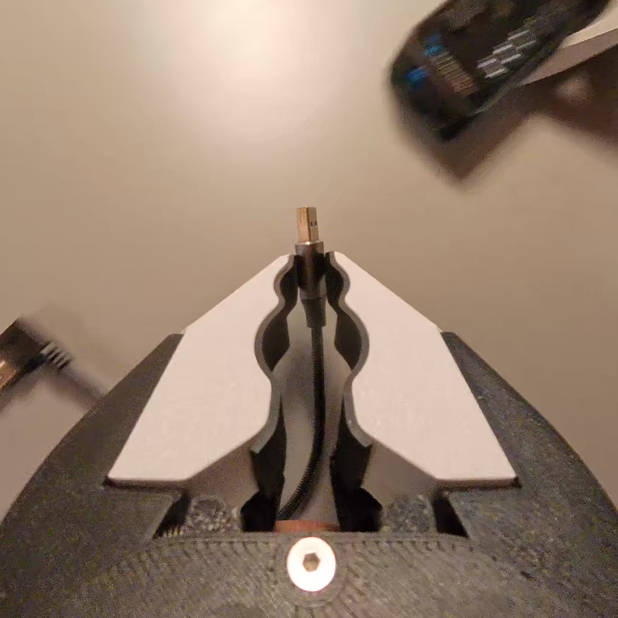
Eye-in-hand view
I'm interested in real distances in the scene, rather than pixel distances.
**how far between the spot at (211, 410) and the spot at (108, 341)
Roughly is fine. Reply in plain English.**
I get 11 cm.

**how far between the spot at (207, 188) and the spot at (613, 25)
Roughly is fine. Reply in plain English.**
I get 20 cm.

**how far between the spot at (579, 239) and the spot at (265, 175)
Roughly is fine. Reply in plain English.**
I get 16 cm.

**Work out which of the spot at (207, 188) and the spot at (211, 410) is closer to the camera. Reply in plain English.**
the spot at (211, 410)

**In this picture, how far from the camera is the spot at (265, 175)? Roughly is fine. Reply in plain English.**
The depth is 18 cm.

**Could you check if the spot at (579, 239) is closer to the camera than 40 cm?**
Yep

**Depth of the spot at (108, 341) from the viewer? Roughly is fine. Reply in plain English.**
Looks like 16 cm.

